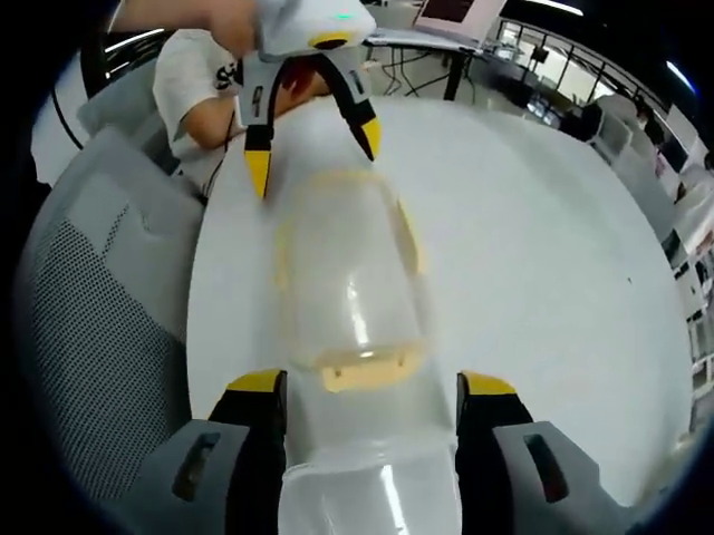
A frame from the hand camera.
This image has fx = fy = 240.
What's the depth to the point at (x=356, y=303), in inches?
About 7.0 inches.
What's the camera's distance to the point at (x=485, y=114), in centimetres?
About 41.2 centimetres.
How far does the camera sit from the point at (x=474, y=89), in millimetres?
About 2863 millimetres.
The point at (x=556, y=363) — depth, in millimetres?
About 153 millimetres.
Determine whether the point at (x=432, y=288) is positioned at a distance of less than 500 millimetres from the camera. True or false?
True.
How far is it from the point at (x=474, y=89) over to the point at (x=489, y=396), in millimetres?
About 4624 millimetres.
